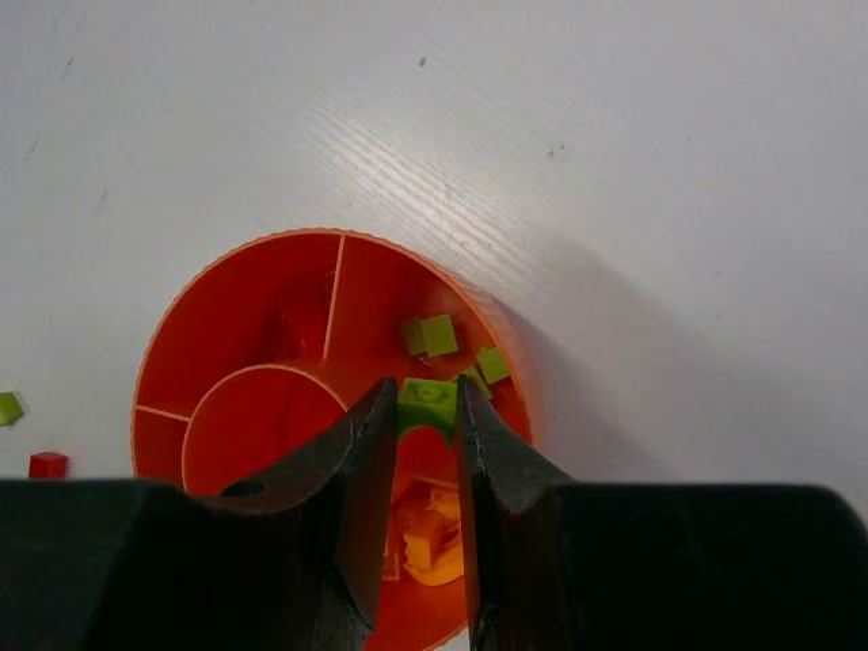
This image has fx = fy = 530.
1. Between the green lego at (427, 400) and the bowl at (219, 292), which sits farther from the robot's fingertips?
the bowl
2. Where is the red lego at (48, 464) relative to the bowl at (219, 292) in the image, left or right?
left
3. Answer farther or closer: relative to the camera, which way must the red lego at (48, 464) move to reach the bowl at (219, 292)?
closer
